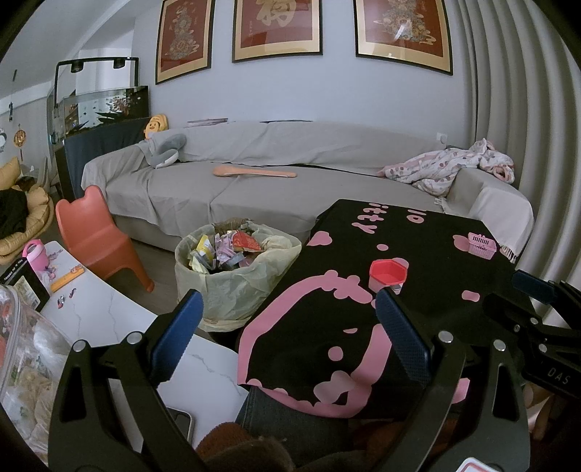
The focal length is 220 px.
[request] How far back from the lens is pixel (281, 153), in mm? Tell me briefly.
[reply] The range from the camera to pixel (281, 153) is 1323 millimetres.
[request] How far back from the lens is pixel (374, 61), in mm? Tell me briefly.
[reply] The range from the camera to pixel (374, 61) is 1075 millimetres.
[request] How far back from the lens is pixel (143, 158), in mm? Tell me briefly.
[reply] The range from the camera to pixel (143, 158) is 1506 millimetres.
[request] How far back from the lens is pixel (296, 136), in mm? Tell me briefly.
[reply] The range from the camera to pixel (296, 136) is 1267 millimetres.
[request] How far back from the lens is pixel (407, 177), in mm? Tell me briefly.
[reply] The range from the camera to pixel (407, 177) is 1046 millimetres.
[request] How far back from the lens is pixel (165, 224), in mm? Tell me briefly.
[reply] The range from the camera to pixel (165, 224) is 1039 millimetres.
